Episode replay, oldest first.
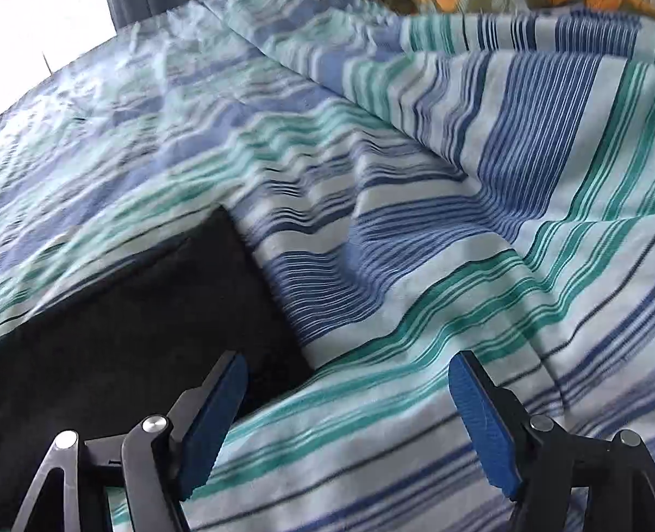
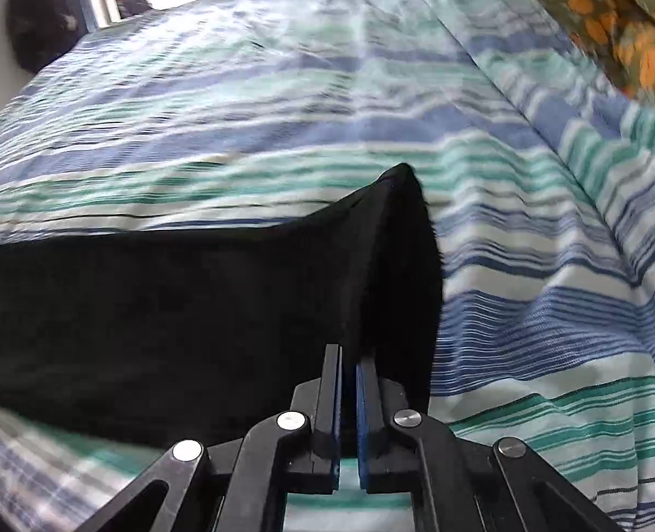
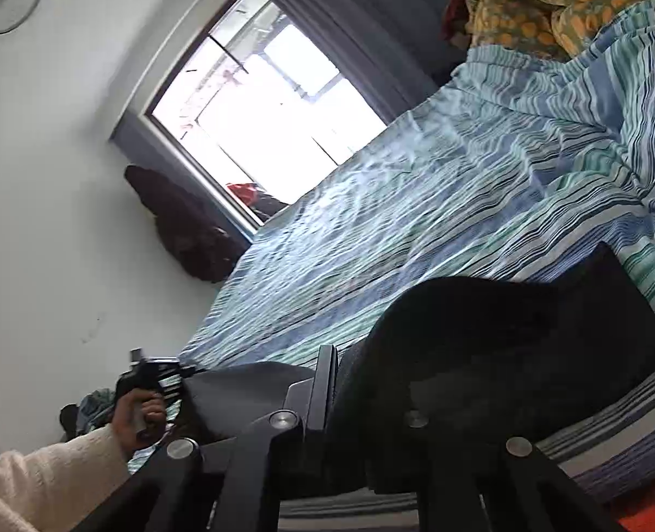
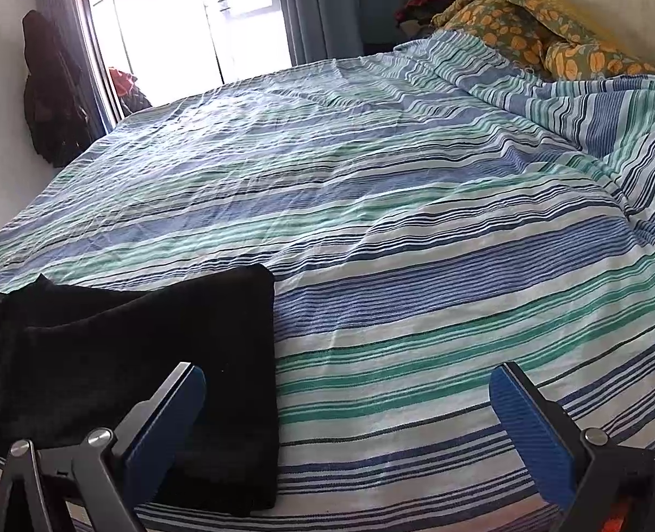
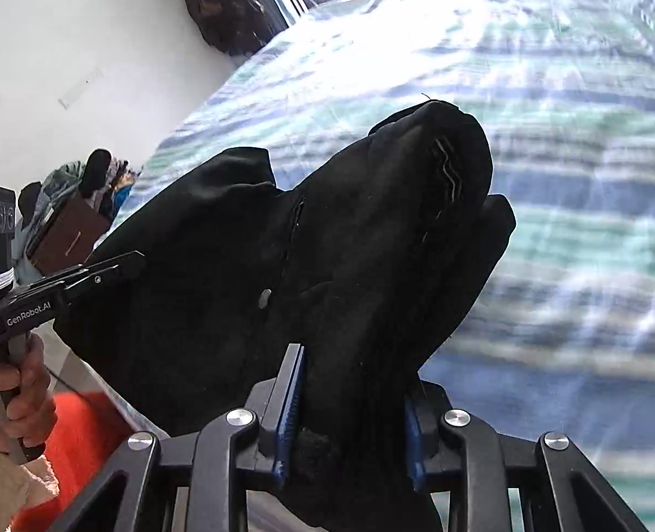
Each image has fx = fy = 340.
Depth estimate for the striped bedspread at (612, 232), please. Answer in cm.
Looks like 20.1 centimeters.
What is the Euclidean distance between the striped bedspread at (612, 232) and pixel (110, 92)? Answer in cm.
Straight line: 241.4 centimeters.
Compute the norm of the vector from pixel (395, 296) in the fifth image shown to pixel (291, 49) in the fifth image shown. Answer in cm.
Just about 115.1 centimeters.
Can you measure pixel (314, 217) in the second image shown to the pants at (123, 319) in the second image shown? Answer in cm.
I get 13.9 centimeters.
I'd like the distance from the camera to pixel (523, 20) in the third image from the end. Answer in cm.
It's roughly 58.0 centimeters from the lens.
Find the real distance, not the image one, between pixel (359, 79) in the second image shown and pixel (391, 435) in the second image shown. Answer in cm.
roughly 39.0 centimeters
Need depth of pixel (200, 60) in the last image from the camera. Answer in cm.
208.7 centimeters.
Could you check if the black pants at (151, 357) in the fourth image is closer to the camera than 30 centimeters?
yes
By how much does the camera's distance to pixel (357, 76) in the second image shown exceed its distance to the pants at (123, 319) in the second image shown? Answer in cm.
18.1 centimeters behind.
